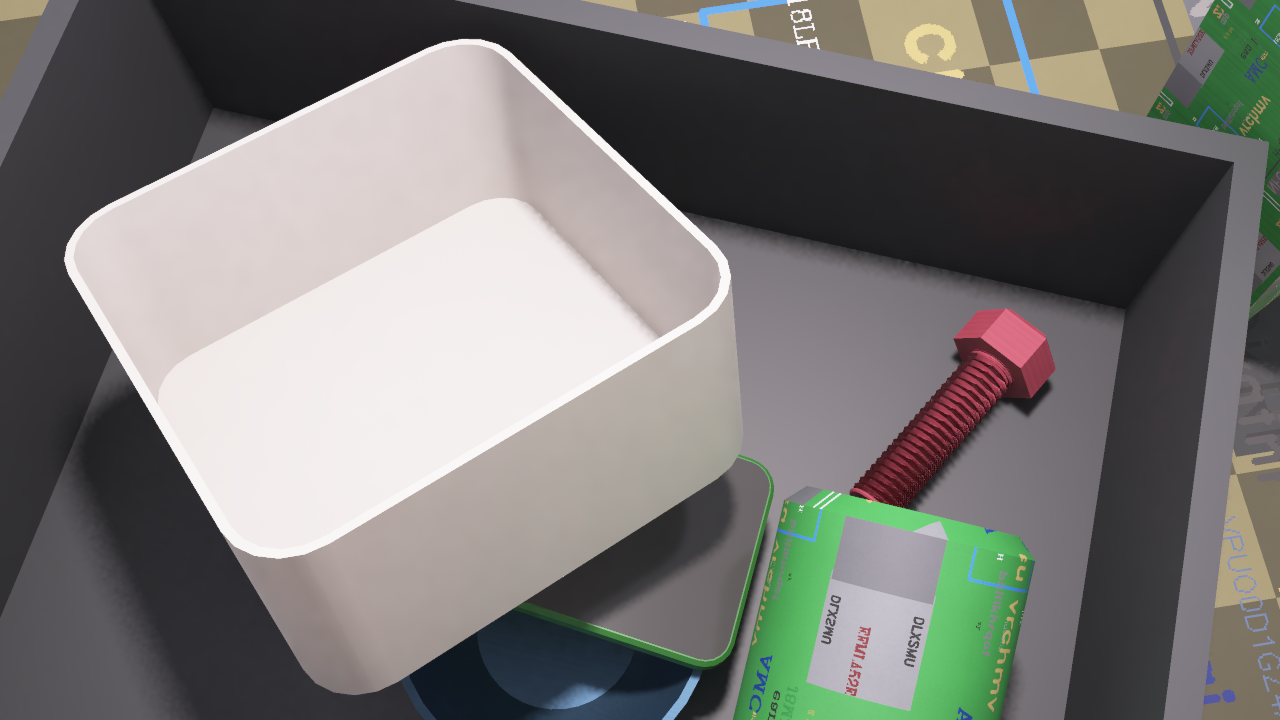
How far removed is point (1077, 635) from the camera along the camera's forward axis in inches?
20.31

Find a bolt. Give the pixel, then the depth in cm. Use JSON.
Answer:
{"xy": [961, 403], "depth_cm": 52.5}

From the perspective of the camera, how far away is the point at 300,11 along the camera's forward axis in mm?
515

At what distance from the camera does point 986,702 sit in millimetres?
424

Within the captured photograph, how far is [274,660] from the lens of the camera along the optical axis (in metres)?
0.521

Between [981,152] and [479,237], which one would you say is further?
[479,237]

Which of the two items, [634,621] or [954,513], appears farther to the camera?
[954,513]

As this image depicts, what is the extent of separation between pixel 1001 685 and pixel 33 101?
35.9 centimetres

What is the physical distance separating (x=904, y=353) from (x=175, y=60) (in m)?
0.305

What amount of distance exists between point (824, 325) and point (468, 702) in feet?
0.645

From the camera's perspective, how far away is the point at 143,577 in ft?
1.748

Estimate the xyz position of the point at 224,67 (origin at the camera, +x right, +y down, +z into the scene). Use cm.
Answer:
(-16.4, -11.5, 56.9)

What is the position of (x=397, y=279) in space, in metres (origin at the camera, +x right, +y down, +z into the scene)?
(-0.086, -0.029, 0.514)

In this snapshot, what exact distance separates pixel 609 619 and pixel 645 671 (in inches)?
1.65

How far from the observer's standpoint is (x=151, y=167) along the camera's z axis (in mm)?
563

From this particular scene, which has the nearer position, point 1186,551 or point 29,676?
point 1186,551

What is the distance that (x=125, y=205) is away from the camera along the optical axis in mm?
448

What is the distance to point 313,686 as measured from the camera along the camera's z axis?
51.7cm
